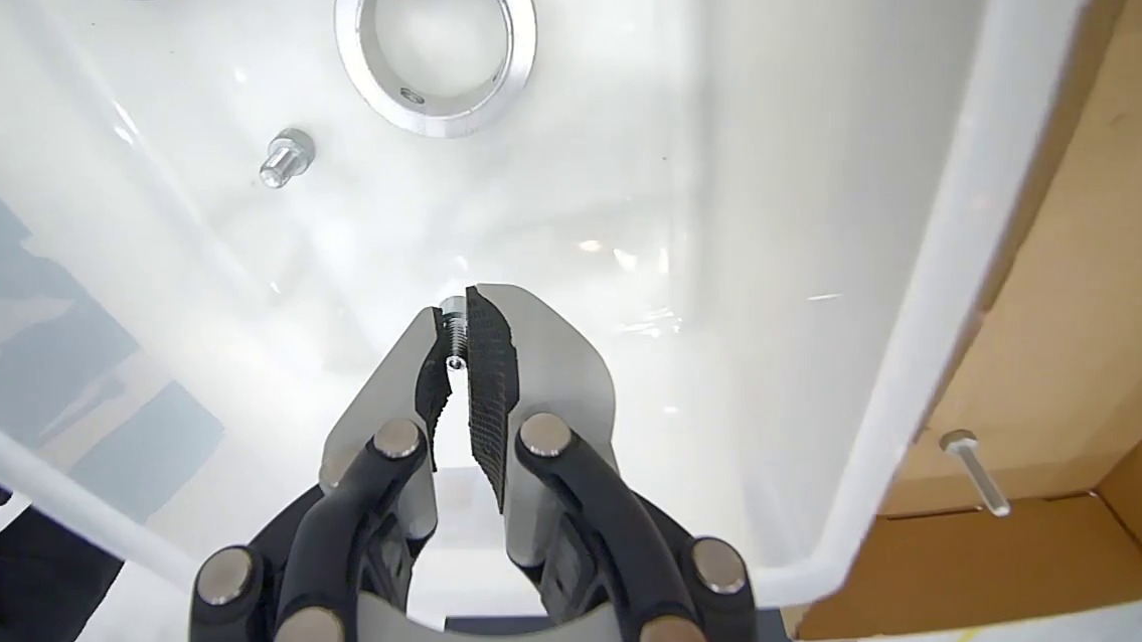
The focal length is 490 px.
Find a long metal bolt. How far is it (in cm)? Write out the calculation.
Location: (974, 474)
Edge pixels: (950, 431), (1009, 512)
Apparent span = sqrt((1009 - 950)^2 + (512 - 431)^2) = 100 px
Actual span: about 4.2 cm
Depth = focal length * actual span / apparent span = 490 * 4.2 / 100 = 20.6 cm
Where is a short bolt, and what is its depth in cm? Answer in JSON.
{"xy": [288, 159], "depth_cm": 14.4}
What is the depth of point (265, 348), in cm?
21.7
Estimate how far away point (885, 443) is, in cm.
8.5
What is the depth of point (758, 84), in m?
0.13
